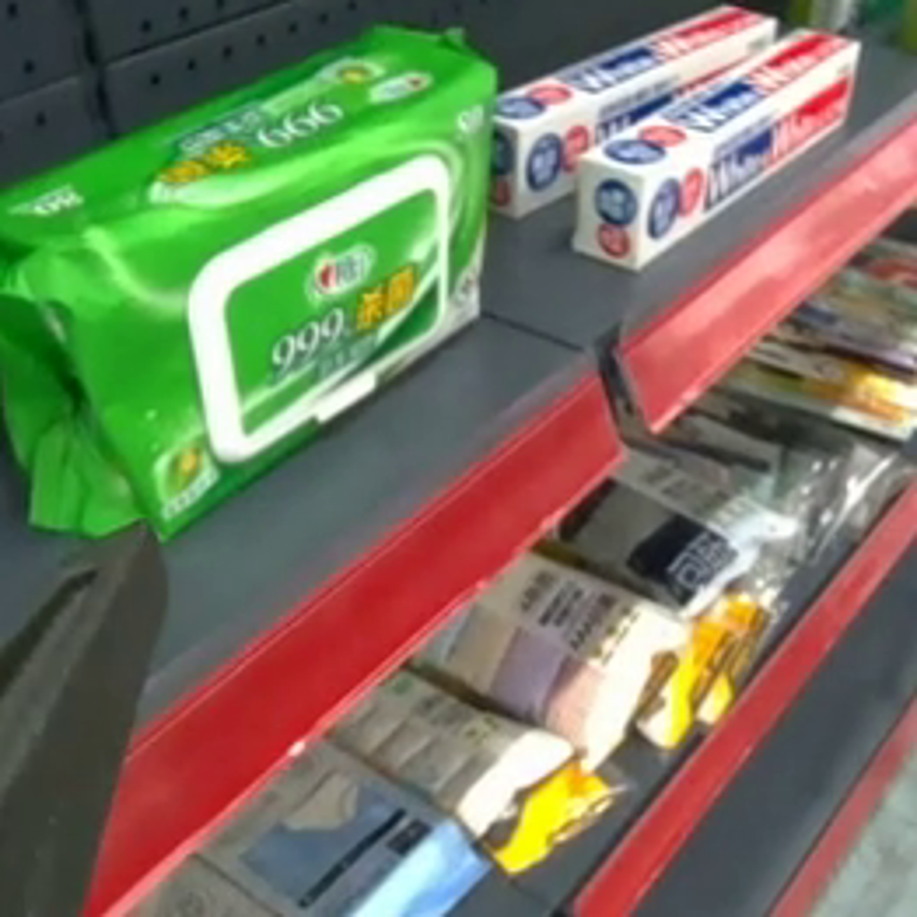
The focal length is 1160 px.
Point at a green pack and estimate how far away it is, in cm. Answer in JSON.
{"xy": [246, 274], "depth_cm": 34.2}
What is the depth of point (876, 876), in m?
1.330
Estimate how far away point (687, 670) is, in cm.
84.0
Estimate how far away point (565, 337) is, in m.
0.463
